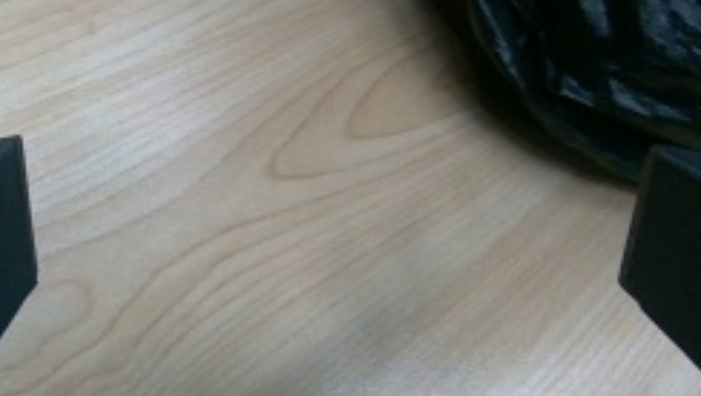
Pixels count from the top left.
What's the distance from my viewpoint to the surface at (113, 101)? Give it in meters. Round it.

About 0.15 m

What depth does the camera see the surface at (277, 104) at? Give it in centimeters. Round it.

About 17 cm

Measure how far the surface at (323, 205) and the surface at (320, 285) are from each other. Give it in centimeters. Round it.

About 2 cm

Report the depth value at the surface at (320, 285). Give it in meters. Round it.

About 0.15 m

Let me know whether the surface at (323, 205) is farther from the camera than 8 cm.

Yes

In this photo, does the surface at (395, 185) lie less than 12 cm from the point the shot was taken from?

No

